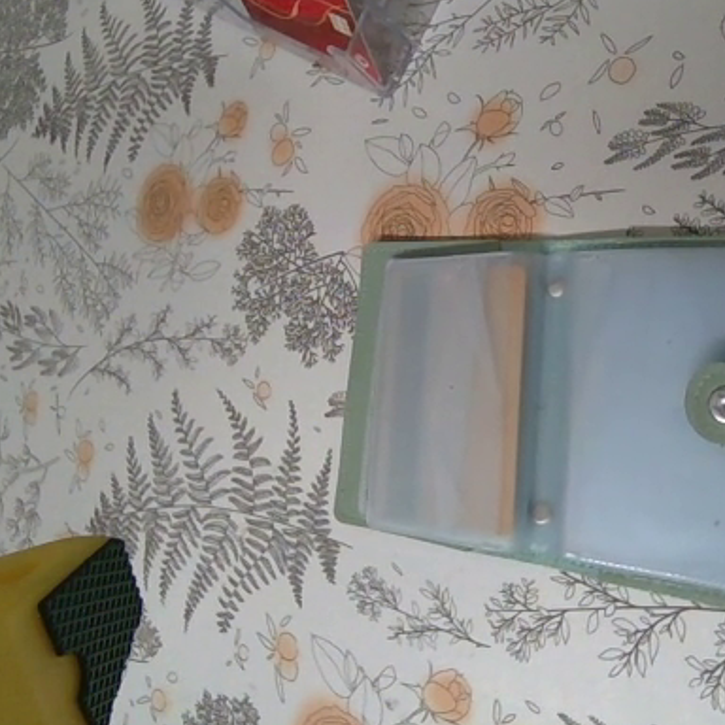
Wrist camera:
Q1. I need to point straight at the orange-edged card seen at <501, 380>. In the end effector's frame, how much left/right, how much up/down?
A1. Right: 1.3 cm, down: 5.5 cm

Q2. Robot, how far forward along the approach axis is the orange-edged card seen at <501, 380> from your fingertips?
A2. 12.9 cm

